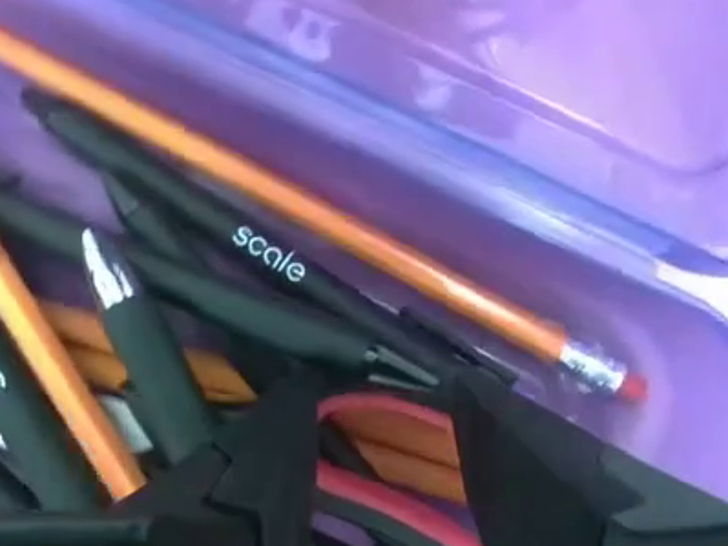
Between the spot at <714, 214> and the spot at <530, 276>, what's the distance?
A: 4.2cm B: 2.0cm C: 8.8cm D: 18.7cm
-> A
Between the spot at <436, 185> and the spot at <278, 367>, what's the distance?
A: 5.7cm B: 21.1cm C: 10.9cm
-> A
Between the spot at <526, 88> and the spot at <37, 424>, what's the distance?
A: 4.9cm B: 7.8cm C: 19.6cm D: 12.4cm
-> D
